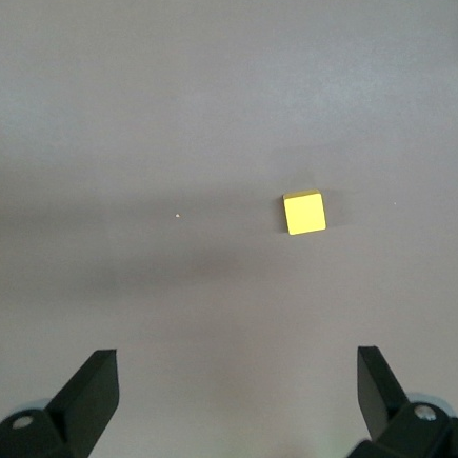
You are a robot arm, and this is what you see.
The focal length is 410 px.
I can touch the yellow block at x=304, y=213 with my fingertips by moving 68 millimeters to the right, 7 millimeters up and 382 millimeters forward.
